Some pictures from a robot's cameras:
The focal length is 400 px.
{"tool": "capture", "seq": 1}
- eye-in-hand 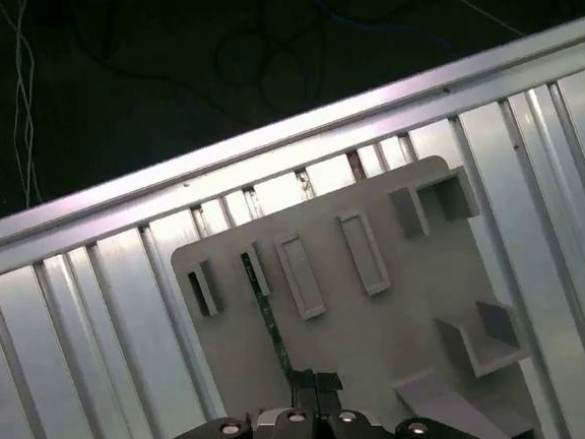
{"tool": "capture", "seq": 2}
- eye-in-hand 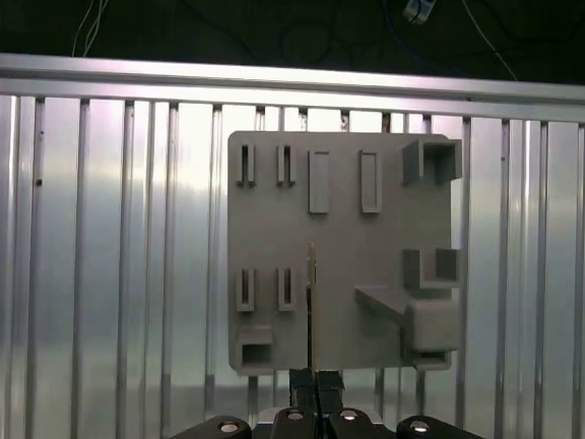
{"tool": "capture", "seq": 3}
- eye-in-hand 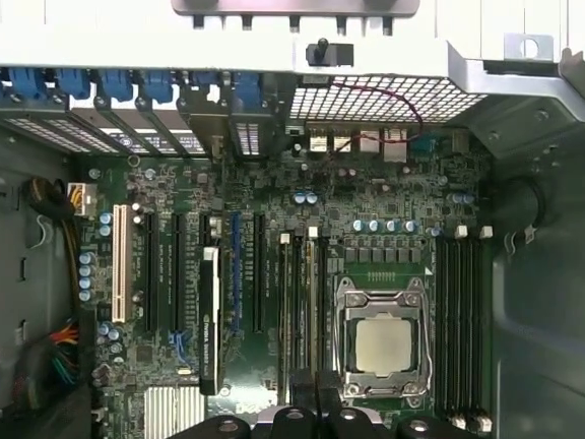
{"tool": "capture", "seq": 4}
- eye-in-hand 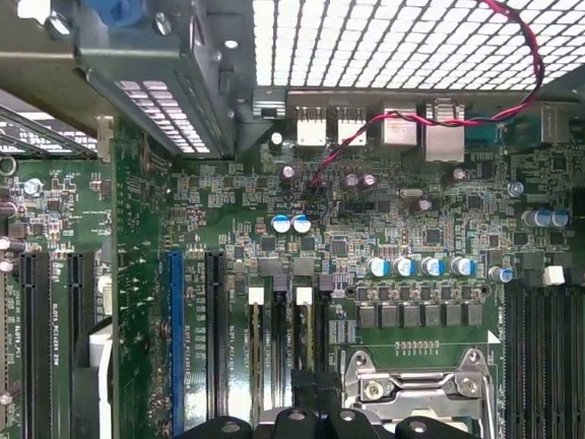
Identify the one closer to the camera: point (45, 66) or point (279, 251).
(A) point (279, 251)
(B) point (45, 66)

(B) point (45, 66)

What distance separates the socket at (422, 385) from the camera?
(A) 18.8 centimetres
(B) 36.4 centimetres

(A) 18.8 centimetres

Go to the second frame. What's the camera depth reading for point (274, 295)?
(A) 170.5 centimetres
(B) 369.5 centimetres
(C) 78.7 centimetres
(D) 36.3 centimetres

(D) 36.3 centimetres

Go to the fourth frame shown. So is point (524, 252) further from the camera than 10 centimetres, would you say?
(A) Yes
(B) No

(A) Yes

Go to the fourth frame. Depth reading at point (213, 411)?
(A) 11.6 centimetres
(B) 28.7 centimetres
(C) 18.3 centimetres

(C) 18.3 centimetres

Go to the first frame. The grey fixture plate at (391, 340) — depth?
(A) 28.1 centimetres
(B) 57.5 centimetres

(A) 28.1 centimetres

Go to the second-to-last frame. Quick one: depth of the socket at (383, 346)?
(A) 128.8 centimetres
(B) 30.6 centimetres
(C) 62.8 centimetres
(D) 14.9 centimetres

(B) 30.6 centimetres

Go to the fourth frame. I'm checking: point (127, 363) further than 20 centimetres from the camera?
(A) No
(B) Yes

(A) No

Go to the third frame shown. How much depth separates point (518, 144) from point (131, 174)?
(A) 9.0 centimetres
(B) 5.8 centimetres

(B) 5.8 centimetres

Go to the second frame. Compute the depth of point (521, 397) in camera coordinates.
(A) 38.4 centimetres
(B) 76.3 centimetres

(A) 38.4 centimetres

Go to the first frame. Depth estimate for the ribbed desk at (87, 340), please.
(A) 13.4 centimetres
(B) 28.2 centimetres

(B) 28.2 centimetres

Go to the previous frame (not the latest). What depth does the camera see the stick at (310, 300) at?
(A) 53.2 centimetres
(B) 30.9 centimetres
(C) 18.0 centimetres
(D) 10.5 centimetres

(B) 30.9 centimetres

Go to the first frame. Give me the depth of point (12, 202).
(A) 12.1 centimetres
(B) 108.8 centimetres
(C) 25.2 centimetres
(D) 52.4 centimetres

(B) 108.8 centimetres

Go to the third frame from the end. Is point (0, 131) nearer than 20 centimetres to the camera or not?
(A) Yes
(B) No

(B) No

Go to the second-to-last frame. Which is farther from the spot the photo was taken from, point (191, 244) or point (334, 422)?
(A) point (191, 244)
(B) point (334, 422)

(A) point (191, 244)

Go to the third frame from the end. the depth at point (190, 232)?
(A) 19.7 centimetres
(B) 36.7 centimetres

(B) 36.7 centimetres

